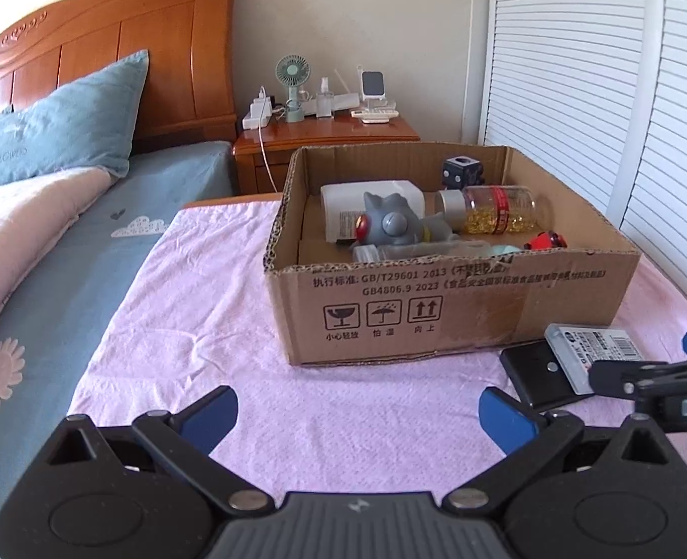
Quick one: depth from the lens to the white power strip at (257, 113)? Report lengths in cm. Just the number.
97.8
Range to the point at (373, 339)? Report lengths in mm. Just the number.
223
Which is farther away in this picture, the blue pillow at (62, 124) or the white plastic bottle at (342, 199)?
blue pillow
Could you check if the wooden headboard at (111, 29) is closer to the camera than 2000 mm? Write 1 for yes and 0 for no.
1
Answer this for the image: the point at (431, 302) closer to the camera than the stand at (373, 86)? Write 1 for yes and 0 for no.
1
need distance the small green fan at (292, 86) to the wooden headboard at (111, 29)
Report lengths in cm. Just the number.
65.2
